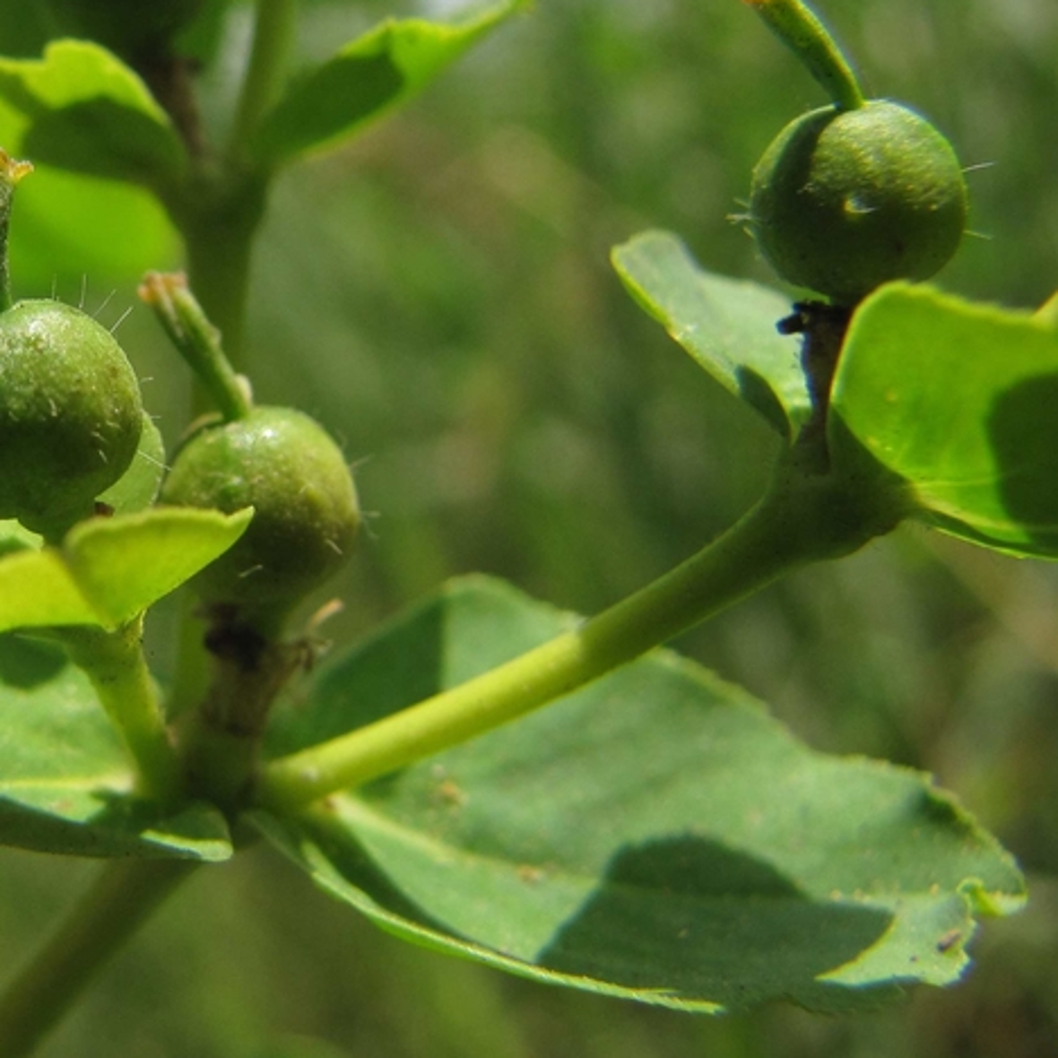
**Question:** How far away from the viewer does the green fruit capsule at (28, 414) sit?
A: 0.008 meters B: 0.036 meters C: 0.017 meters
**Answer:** B

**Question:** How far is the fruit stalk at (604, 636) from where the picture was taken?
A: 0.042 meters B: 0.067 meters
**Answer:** A

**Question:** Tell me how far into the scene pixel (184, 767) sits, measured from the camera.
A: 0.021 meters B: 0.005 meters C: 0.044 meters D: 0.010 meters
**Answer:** C

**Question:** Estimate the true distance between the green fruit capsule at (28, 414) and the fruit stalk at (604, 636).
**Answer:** 0.011 meters

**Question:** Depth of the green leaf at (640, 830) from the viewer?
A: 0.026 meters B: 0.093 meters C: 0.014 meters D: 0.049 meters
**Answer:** D

